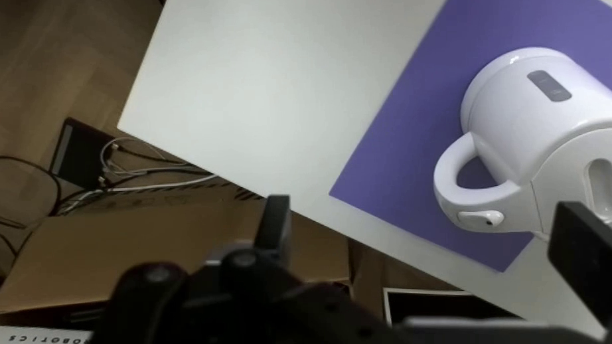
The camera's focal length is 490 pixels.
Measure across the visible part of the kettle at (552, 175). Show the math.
Real size ≈ 13.7 cm
Endpoints: (518, 230), (607, 89)
Size in pixels = √((607 − 518)² + (230 − 89)²) = 167 px
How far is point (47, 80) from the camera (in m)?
1.28
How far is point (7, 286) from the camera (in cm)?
103.5
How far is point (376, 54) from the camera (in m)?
0.51
